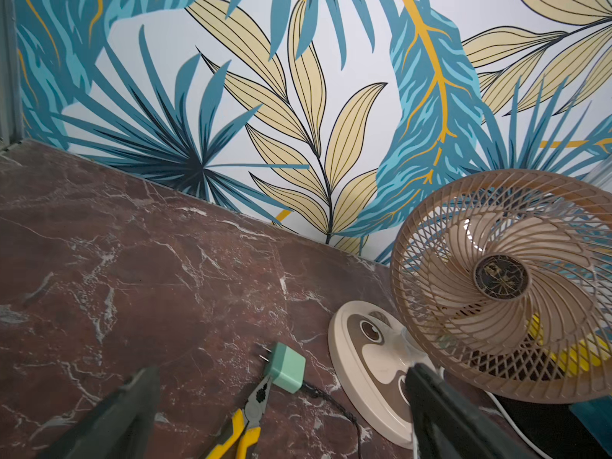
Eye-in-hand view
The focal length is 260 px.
Input: please estimate depth for the spot at pixel (x=427, y=122)
A: 22 in
B: 14 in
C: 34 in
Output: A: 22 in
Input: Is the spot at pixel (x=112, y=50) more in the foreground than the spot at pixel (x=452, y=433)?
A: No
B: Yes
Output: A: No
Input: How far apart, point to point, are the spot at pixel (x=373, y=380) and the spot at pixel (x=112, y=50)?
A: 14 in
B: 5 in
C: 25 in
D: 8 in
Output: C: 25 in
